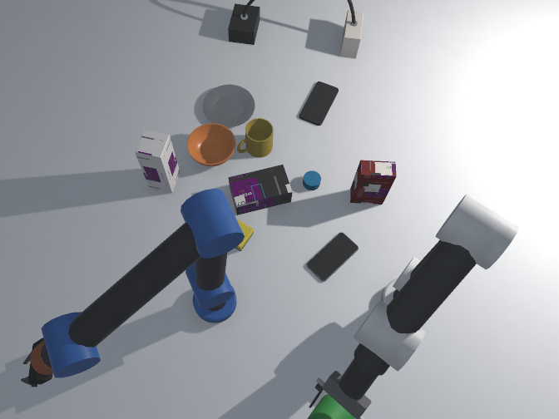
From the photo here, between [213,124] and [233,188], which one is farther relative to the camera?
[213,124]

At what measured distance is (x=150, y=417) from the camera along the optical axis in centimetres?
120.6

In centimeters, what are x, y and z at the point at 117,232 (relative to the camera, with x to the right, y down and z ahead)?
(-45.2, 6.4, 140.4)

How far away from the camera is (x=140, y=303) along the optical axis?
2.969 ft

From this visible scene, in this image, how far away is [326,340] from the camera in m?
1.302

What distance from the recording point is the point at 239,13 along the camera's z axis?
1.686m

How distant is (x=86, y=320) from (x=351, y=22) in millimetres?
1223

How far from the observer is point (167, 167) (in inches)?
53.55

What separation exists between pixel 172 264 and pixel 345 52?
107.8 centimetres

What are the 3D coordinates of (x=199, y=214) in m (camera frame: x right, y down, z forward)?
(-0.137, 0.008, 0.868)

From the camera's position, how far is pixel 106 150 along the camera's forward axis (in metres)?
1.516

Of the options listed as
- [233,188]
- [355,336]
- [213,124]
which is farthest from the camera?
[213,124]

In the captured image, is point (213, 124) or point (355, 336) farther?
point (213, 124)

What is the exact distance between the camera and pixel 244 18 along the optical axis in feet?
5.480

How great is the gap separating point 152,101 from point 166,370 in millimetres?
829

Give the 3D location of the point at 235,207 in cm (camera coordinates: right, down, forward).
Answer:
(-12.2, -0.6, 141.8)

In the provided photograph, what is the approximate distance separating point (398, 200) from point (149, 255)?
2.686 ft

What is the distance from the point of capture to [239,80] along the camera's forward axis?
1.645 meters

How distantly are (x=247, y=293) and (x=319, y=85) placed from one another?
71.6cm

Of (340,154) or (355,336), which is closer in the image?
(355,336)

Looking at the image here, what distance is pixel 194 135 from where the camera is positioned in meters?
1.500

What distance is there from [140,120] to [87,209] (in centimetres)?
33.0

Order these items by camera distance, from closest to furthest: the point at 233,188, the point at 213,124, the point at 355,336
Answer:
the point at 355,336 < the point at 233,188 < the point at 213,124
